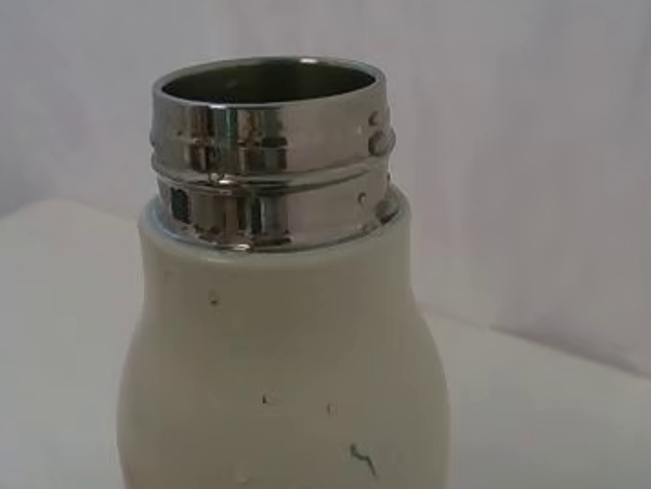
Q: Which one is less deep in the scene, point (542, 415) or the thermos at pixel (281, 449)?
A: the thermos at pixel (281, 449)
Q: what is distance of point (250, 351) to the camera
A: 0.113 m
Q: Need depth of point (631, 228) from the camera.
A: 0.431 m
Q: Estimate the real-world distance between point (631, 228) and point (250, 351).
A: 0.369 m
